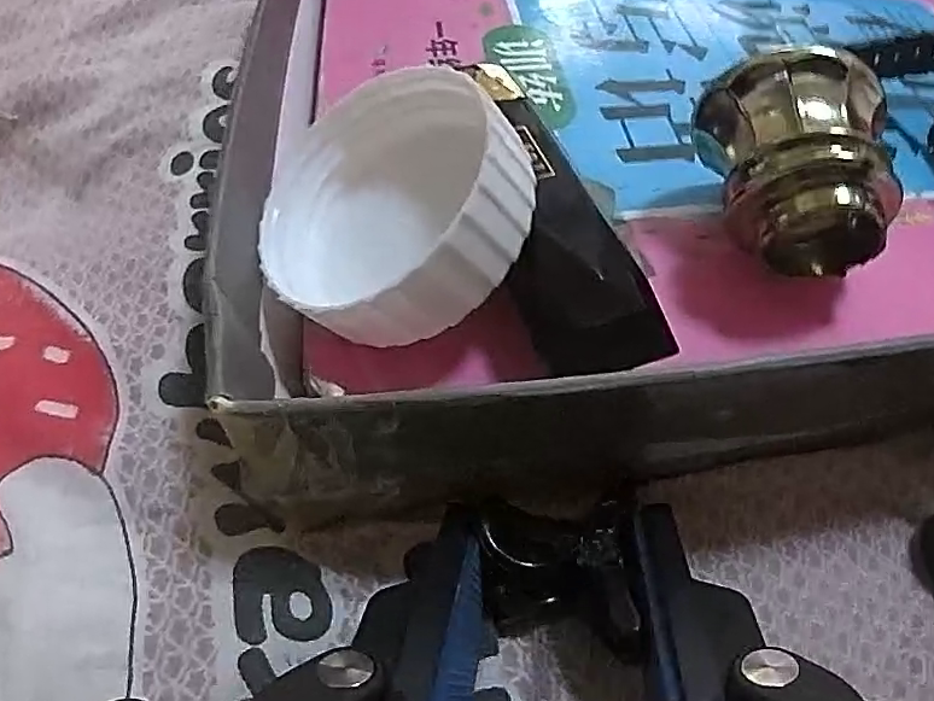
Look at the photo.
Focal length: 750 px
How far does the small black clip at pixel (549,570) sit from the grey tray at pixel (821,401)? 5.1 centimeters.
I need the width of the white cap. 4.7 centimeters.
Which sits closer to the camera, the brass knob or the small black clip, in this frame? The small black clip.
